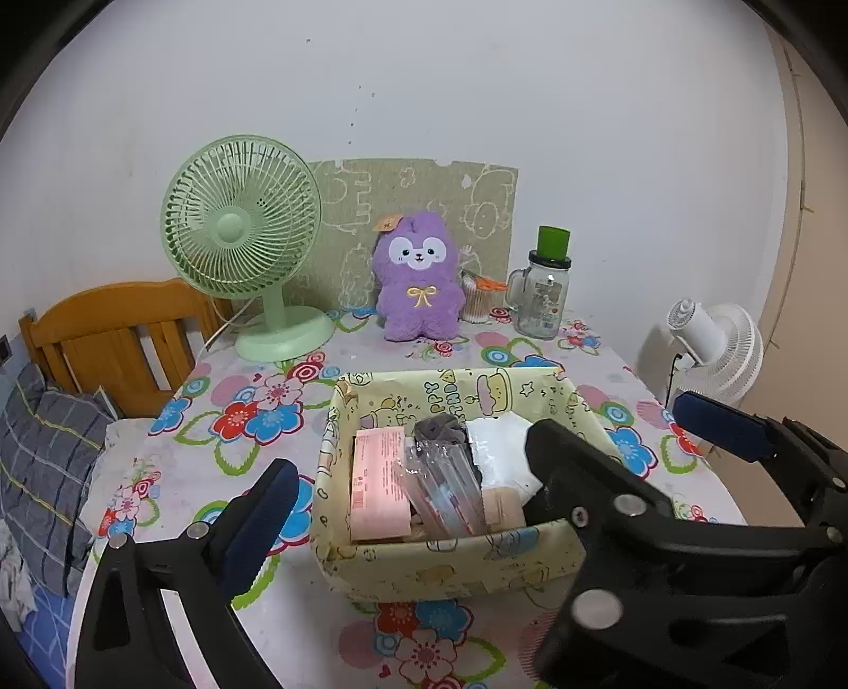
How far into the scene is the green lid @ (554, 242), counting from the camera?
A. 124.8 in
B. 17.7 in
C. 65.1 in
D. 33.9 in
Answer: B.
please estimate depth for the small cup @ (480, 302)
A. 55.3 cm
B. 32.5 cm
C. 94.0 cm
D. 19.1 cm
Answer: A.
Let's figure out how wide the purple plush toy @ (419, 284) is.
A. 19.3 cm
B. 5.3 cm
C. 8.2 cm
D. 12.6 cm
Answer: D.
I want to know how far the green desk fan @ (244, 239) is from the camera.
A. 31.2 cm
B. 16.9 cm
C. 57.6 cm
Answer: A.
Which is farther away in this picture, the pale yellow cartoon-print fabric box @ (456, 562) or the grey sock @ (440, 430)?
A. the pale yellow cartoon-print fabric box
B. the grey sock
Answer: B.
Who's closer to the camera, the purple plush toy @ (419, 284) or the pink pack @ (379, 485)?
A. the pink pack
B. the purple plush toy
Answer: A.
